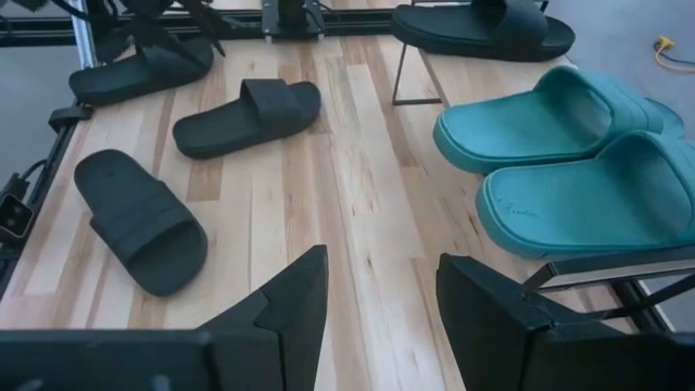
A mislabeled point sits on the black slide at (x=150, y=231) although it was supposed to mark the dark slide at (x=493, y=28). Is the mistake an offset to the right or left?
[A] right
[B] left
[B]
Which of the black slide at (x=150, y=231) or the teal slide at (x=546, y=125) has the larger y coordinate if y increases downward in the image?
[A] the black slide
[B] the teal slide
[A]
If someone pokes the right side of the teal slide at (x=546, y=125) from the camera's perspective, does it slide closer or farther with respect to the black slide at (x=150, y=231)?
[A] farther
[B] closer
[B]
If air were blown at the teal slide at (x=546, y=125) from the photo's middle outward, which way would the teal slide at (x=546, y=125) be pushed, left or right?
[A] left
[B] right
[B]
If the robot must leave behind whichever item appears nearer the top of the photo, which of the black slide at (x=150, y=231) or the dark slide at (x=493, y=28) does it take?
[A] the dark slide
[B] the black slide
[B]
